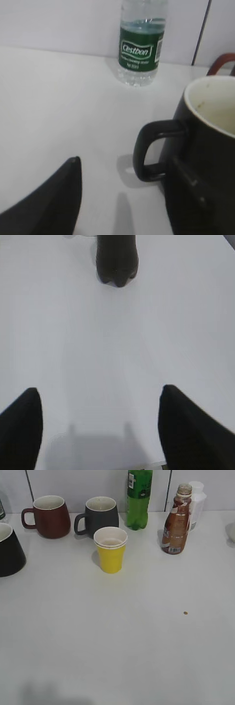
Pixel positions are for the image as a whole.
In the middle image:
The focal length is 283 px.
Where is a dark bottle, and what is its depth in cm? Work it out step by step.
Pixel: (116, 251)
Edge pixels: (96, 254), (137, 253)
Size in the image = √((137 - 96)² + (254 - 253)²) = 41 px
Real size ≈ 5.2 cm
Depth = focal length × real size / size in the image = 283 × 5.2 / 41 = 35.9 cm
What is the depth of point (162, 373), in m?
0.308
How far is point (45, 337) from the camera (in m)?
0.349
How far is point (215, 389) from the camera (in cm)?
29.3
